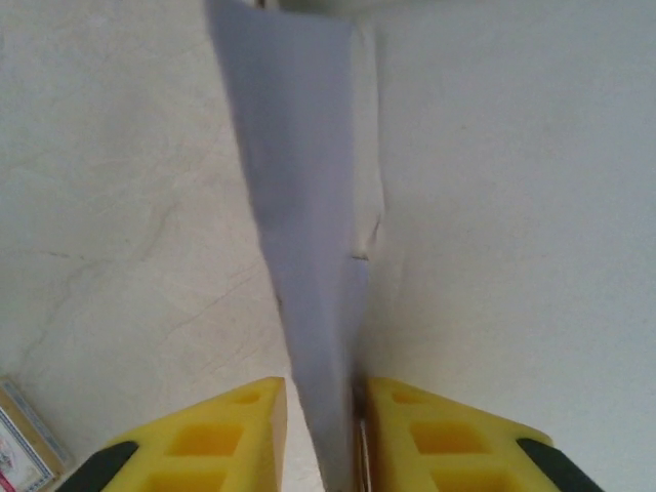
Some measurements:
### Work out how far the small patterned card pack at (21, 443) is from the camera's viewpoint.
~183 mm

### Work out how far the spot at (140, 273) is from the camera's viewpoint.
~230 mm

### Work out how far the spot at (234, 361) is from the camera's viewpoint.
~232 mm

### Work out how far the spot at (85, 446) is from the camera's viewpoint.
~205 mm

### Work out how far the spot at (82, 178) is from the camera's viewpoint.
~233 mm

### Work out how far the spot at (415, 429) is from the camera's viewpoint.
~70 mm

